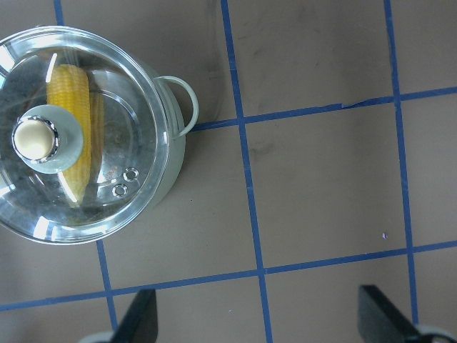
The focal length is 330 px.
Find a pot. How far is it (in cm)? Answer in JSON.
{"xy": [121, 129], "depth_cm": 41.6}
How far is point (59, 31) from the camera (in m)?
0.352
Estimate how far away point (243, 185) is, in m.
0.506
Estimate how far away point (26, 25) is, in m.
0.478
